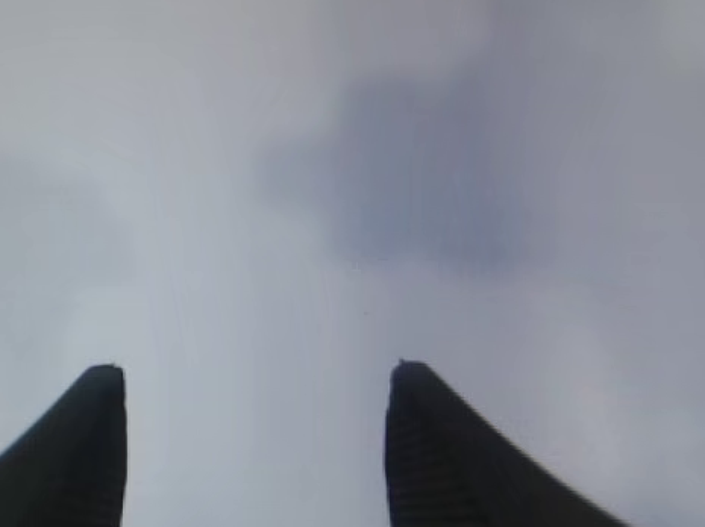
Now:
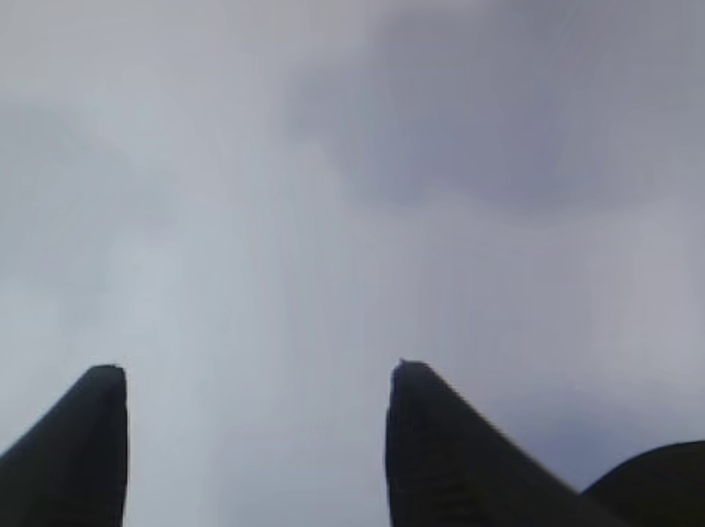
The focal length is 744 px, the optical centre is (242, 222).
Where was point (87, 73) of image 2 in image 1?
[44, 191]
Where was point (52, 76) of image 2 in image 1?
[10, 193]
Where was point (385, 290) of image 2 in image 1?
[328, 403]
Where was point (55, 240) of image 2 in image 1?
[5, 352]
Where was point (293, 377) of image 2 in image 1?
[238, 492]
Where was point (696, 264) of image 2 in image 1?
[617, 381]
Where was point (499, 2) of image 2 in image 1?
[429, 136]
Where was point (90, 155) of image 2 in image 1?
[44, 269]
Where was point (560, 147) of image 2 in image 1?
[488, 269]
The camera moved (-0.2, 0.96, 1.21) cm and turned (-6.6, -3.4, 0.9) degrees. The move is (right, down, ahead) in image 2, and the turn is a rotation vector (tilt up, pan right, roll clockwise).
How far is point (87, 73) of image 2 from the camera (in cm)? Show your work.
Same point in image 1: (44, 191)
Lens distortion: small
Without the rotation = (44, 191) rotated by (6.6, 3.4, -0.9) degrees = (88, 108)
Disparity in y = 108 − 73 = 35 px
Pixels from centre = 108 − 222 = -114 px
Depth = (focal length × move down − pixels from centre × move ahead) ÷ disparity = (744 × 0.96 − (-114) × 1.21) ÷ 35 = (714.24 − (-137.94)) ÷ 35 = 852.18 ÷ 35 = 24.3 cm
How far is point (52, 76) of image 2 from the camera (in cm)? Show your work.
Same point in image 1: (10, 193)
Lens distortion: small
Without the rotation = (10, 193) rotated by (6.6, 3.4, -0.9) degrees = (54, 111)
Disparity in y = 111 − 76 = 35 px
Pixels from centre = 111 − 222 = -111 px
Depth = (focal length × move down − pixels from centre × move ahead) ÷ disparity = (744 × 0.96 − (-111) × 1.21) ÷ 35 = (714.24 − (-134.31)) ÷ 35 = 848.55 ÷ 35 = 24.2 cm
